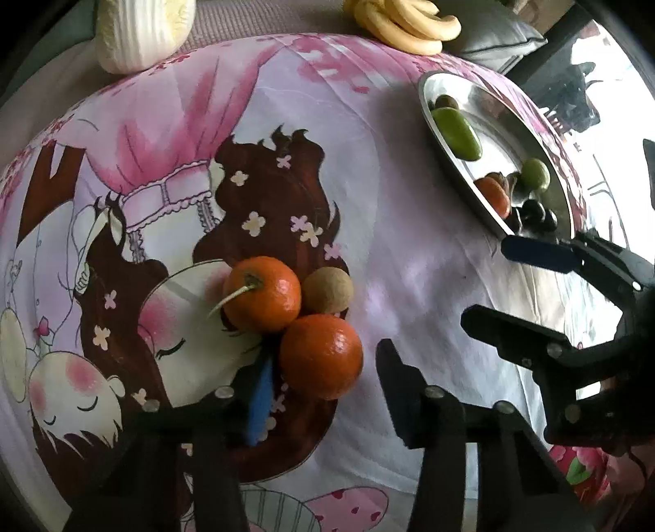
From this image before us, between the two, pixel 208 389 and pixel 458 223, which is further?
pixel 458 223

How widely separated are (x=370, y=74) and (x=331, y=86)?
55mm

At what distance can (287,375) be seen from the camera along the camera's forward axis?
0.105 meters

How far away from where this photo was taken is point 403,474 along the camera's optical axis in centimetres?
12.5

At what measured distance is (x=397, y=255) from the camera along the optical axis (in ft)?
0.494

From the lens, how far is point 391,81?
7.26 inches

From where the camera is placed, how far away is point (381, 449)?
0.416ft

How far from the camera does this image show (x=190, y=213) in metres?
0.126

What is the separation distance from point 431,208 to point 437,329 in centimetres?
8.4

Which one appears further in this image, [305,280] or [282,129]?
[282,129]

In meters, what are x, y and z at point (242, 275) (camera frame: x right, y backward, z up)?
(-0.036, -0.106, 0.003)

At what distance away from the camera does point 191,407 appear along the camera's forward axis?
6.7 centimetres

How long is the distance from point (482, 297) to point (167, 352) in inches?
8.18

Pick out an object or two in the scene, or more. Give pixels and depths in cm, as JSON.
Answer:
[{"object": "plate", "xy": [458, 163], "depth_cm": 14.3}, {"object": "longan", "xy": [328, 289], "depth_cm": 12.1}]

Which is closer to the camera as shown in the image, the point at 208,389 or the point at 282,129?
the point at 208,389

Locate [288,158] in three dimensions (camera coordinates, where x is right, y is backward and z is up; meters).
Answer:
(-0.024, -0.145, 0.078)

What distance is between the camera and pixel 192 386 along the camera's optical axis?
0.112 meters

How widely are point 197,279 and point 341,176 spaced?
106 mm
